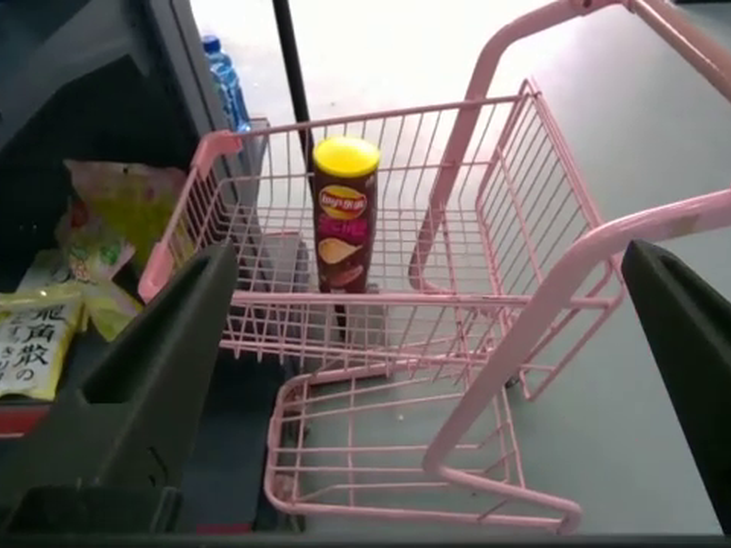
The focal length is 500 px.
Question: does pixel (686, 181) sit closer to the lens than pixel (387, 54) does
Answer: Yes

Question: Is pixel (631, 381) out past 0.7 metres from the camera?
Answer: Yes

Question: how far pixel (631, 381) from pixel (319, 451)
Give it in metres. A rough figure will do.
Answer: About 0.7 metres

Question: How far does the camera sit from pixel (713, 163)? Give it in metres. A rough figure will do.
Answer: About 1.7 metres

Question: Depth to pixel (319, 451), please. Give it in metres. A rough figure will do.
Answer: About 1.0 metres

Question: depth from camera for pixel (433, 81)
Give it in metres. A rough figure will do.
Answer: About 2.2 metres

Question: How far away from the viewer does pixel (90, 58) sit? Give it in metres. A rough figure will do.
Answer: About 0.5 metres

